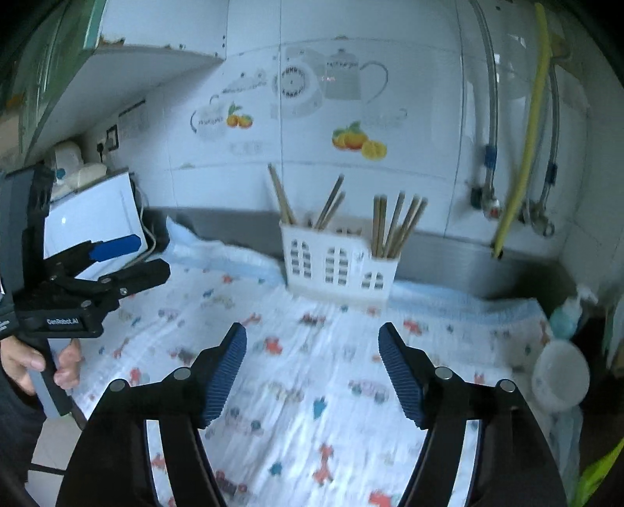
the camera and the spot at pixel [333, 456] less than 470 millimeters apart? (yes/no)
yes
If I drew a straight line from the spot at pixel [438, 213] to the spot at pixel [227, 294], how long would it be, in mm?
about 434 millimeters
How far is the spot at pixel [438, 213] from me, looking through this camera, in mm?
about 397 millimeters
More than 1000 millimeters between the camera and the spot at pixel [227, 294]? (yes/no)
no
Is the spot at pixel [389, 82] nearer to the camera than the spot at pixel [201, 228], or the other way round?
the spot at pixel [389, 82]
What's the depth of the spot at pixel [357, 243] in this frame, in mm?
about 344 millimeters
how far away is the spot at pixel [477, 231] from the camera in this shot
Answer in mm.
about 385 millimeters
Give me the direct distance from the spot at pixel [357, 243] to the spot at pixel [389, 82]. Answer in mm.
about 286 millimeters
